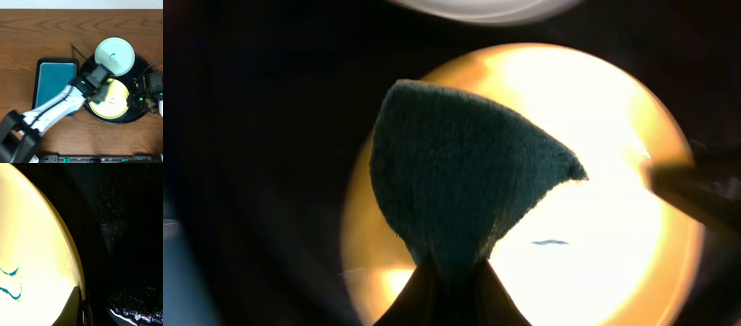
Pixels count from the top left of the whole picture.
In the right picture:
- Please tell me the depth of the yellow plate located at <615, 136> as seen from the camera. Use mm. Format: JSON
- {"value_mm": 171}
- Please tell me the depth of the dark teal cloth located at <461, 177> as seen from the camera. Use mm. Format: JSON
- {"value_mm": 85}
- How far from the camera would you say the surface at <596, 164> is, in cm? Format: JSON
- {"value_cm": 17}
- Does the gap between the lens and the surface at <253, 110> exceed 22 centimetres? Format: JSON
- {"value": false}
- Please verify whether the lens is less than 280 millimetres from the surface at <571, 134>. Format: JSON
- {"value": true}
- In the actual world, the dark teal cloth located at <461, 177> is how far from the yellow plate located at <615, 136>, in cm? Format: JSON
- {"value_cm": 13}
